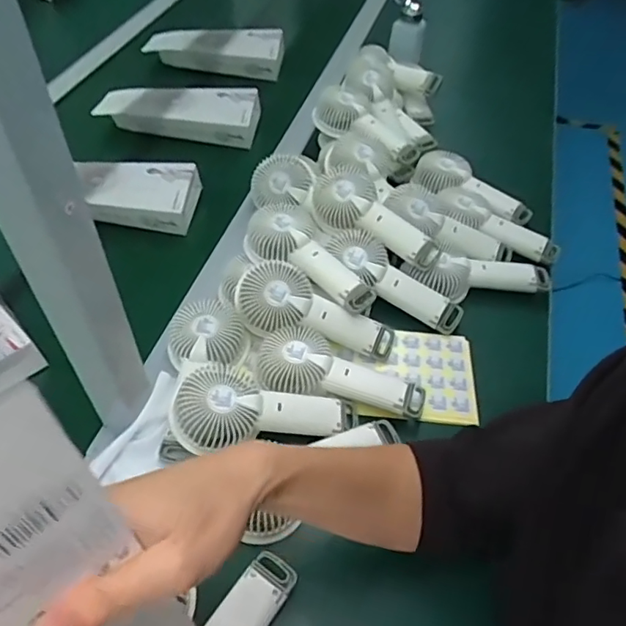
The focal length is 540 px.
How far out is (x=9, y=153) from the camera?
0.292 meters

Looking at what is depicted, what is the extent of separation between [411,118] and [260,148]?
0.304m

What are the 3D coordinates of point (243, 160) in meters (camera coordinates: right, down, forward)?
(-0.133, -0.293, 1.042)

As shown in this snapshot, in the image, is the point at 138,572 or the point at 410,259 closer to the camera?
the point at 138,572

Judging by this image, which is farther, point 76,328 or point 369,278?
point 369,278

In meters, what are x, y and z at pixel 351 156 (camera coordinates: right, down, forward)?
(0.051, -0.209, 0.723)

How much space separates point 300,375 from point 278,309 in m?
0.077

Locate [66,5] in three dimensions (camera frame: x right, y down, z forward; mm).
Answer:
(-538, -671, 1179)

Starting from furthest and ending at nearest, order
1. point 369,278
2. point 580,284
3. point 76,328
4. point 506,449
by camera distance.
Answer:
point 580,284, point 369,278, point 76,328, point 506,449

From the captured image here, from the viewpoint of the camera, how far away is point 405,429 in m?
0.568

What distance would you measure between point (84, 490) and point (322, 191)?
0.513 meters

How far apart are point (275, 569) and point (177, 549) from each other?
23.1cm

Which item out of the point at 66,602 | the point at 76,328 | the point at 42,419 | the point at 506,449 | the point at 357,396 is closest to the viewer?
the point at 42,419

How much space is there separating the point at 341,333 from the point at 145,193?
1.082ft

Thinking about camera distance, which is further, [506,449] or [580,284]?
[580,284]

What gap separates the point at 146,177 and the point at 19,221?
0.421 metres

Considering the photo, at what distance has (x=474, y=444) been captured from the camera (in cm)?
40.3

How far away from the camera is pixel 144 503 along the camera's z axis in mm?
263

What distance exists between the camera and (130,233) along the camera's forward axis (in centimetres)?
73.7

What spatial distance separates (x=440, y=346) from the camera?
622mm

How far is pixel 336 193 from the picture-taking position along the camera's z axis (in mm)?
659

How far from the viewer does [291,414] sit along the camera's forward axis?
52.6cm

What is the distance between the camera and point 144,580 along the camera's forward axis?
237mm
